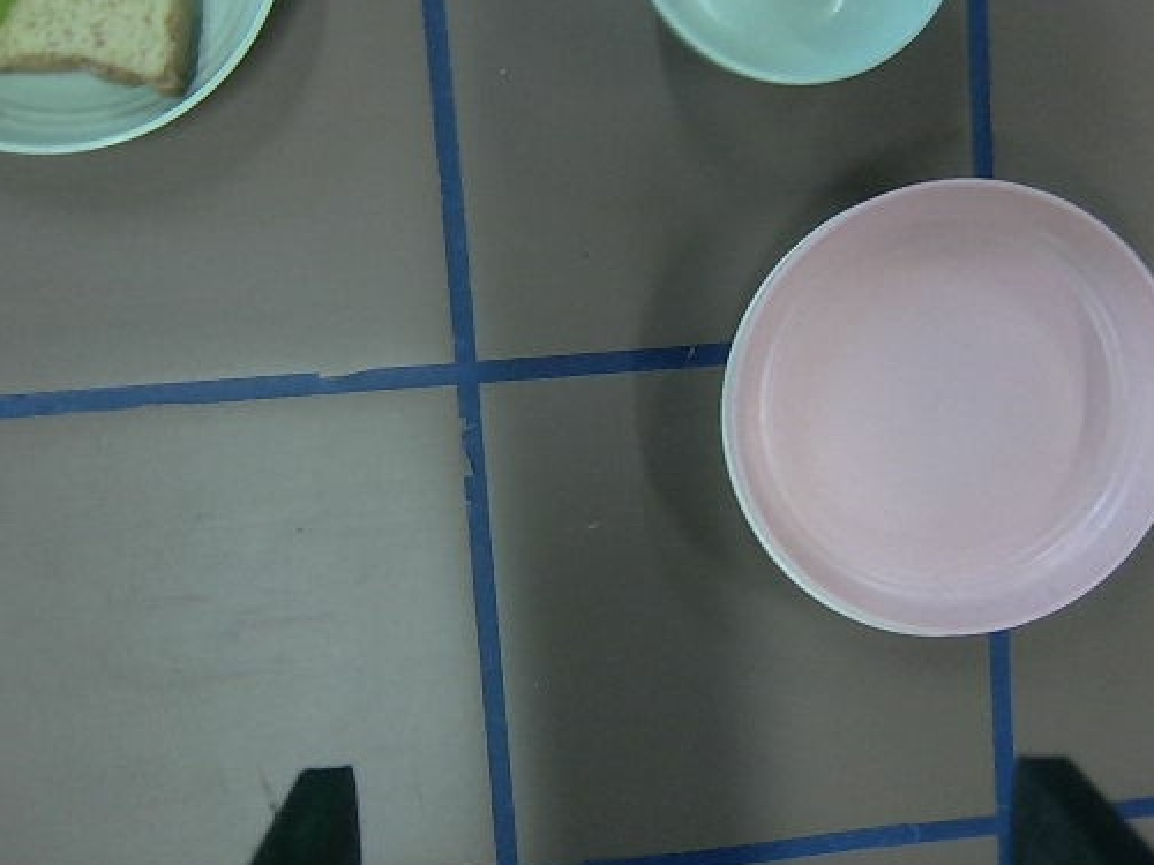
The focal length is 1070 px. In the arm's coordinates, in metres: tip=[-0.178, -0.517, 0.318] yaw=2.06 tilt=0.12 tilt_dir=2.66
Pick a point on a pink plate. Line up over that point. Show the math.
Pink plate: pixel (954, 397)
Going straight down, the gripper lands at: (557, 498)
Error right in the picture ≈ 0.184 m
Error up in the picture ≈ 0.040 m
Picture right, in the arm's axes = (cos(yaw), sin(yaw)) = (cos(2.06), sin(2.06)) = (-0.470, 0.883)
Picture up, in the arm's axes = (-sin(yaw), cos(yaw)) = (-0.883, -0.470)
Move = error right × picture right + error up × picture up = 0.184 × (-0.470, 0.883) + 0.040 × (-0.883, -0.470) = (-0.122, 0.144) m
Goal = tip + move = (-0.178, -0.517) + (-0.122, 0.144) = (-0.300, -0.373) m
Distance to move = √((-0.122)² + 0.144²) = 0.189 m
Lined up before moving (within 0.02 m)? 0.189 ≥ 0.02, so no
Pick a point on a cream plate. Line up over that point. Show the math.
Cream plate: pixel (17, 111)
Going straight down, the gripper lands at: (557, 498)
Error right in the picture ≈ -0.220 m
Error up in the picture ≈ 0.172 m
Picture right, in the arm's axes = (cos(yaw), sin(yaw)) = (cos(2.06), sin(2.06)) = (-0.470, 0.883)
Picture up, in the arm's axes = (-sin(yaw), cos(yaw)) = (-0.883, -0.470)
Move = error right × picture right + error up × picture up = -0.220 × (-0.470, 0.883) + 0.172 × (-0.883, -0.470) = (-0.048, -0.275) m
Goal = tip + move = (-0.178, -0.517) + (-0.048, -0.275) = (-0.226, -0.792) m
Distance to move = √((-0.048)² + (-0.275)²) = 0.279 m
Lined up before moving (within 0.02 m)? 0.279 ≥ 0.02, so no
